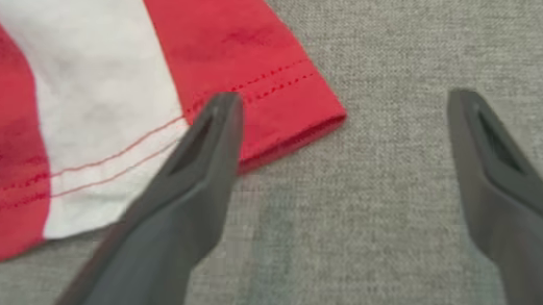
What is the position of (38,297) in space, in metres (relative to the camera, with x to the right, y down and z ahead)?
(-0.057, 0.035, 0.140)

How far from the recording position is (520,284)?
7.5 centimetres

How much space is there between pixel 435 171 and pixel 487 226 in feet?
0.145

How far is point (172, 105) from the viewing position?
13.6 centimetres

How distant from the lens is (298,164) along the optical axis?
5.38 inches

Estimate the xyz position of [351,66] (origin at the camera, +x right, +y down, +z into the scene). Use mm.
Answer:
(23, -24, 144)

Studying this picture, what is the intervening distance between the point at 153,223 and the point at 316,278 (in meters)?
0.055

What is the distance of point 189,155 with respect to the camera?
0.312ft

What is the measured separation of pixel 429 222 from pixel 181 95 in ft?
0.229

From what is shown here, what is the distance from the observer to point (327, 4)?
15.5cm

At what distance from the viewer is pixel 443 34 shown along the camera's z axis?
142mm

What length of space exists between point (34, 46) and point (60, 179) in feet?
0.116

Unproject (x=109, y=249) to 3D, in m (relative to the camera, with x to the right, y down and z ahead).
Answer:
(-0.022, 0.013, 0.078)

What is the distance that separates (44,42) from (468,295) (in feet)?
0.398

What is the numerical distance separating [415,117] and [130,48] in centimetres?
7.7

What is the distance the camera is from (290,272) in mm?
128

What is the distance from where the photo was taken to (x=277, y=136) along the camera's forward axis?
136 millimetres

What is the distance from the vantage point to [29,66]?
0.140 meters
